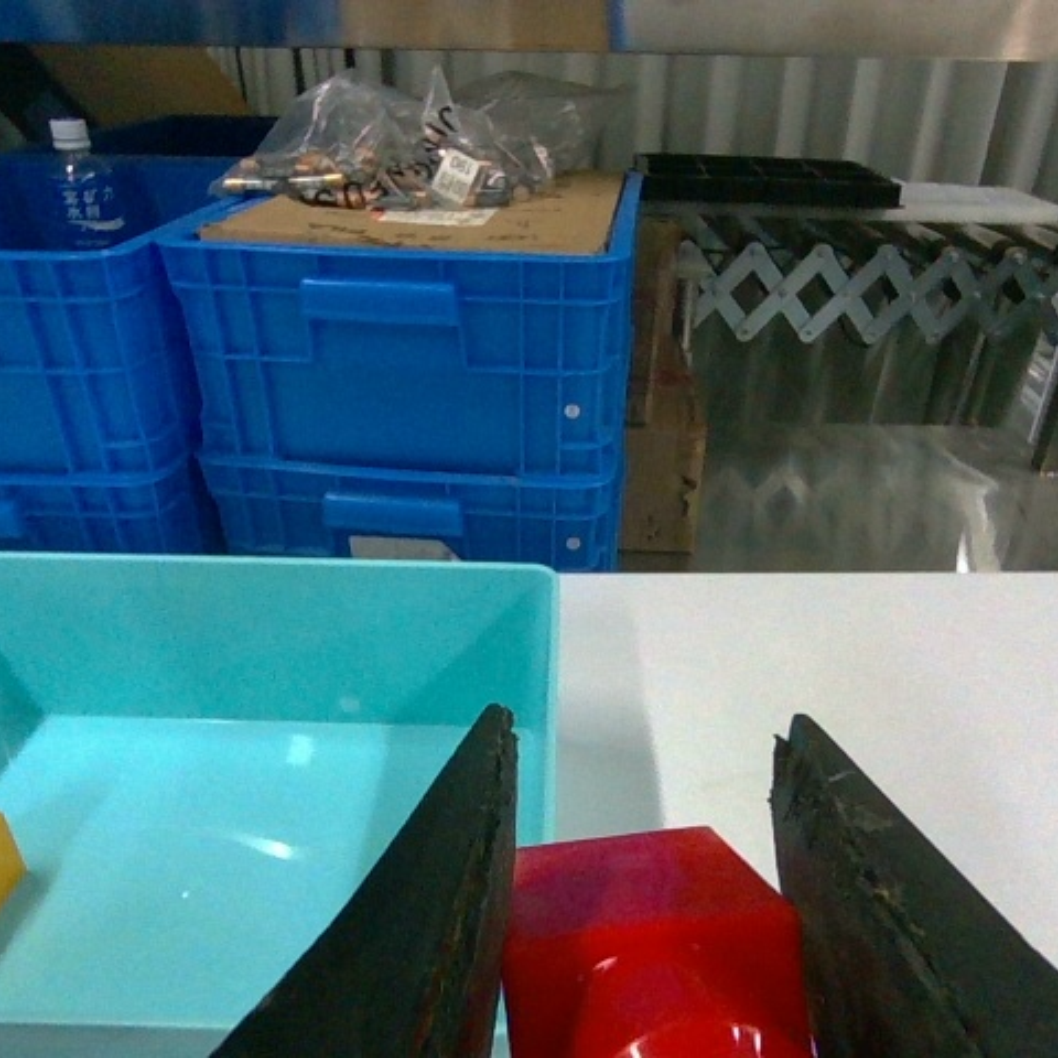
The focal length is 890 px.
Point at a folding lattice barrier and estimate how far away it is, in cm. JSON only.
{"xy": [869, 274], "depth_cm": 145.4}
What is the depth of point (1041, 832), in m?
0.433
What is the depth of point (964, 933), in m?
0.068
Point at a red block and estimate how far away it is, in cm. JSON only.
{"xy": [653, 946], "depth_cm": 8.3}
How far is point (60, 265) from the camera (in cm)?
55.4
